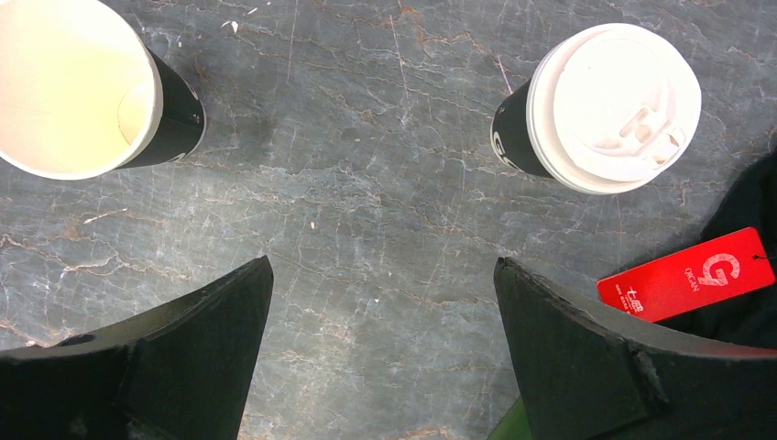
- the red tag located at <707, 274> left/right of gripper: right
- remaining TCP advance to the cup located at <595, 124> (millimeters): 86
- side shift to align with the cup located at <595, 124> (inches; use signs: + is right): 4.3
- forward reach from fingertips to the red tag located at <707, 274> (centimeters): 8.7
